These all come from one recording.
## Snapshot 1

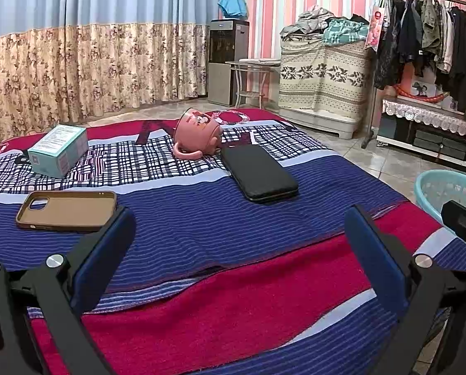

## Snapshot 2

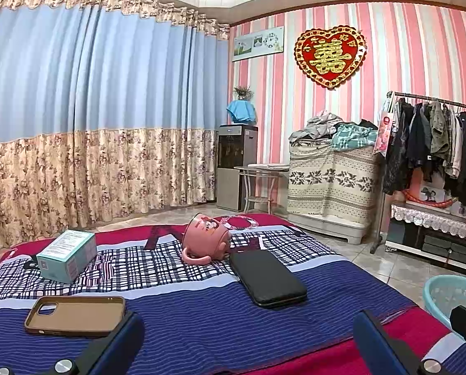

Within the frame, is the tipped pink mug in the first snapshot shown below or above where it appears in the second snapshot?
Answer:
Above.
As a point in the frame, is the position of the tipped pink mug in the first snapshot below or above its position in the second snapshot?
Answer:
Above.
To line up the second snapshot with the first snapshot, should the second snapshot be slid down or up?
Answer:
Up.
